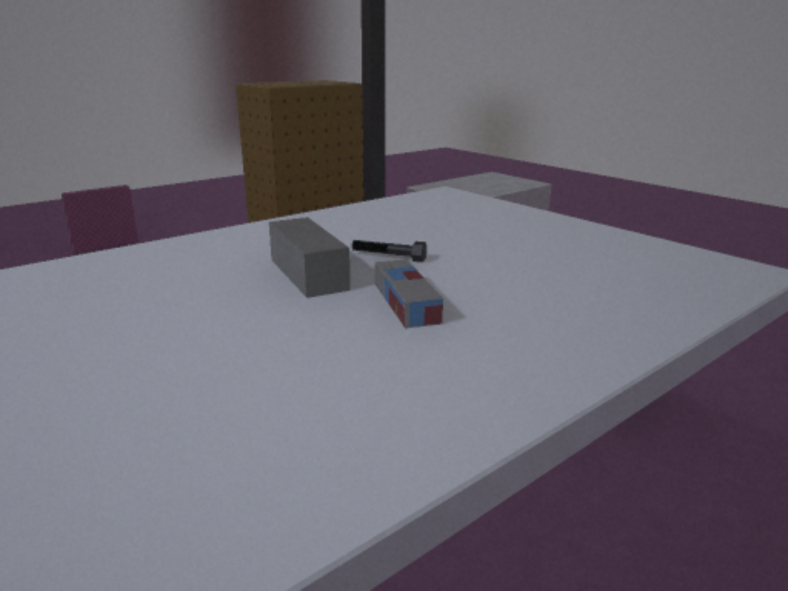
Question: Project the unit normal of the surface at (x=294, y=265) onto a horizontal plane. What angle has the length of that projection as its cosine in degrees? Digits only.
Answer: 0

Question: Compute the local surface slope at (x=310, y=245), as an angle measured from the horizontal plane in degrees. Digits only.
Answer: 1

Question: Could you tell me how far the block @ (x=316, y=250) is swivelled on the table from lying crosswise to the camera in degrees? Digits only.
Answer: 64

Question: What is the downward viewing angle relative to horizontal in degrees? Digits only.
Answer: 23

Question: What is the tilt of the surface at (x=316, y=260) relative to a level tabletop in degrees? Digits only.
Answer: 89

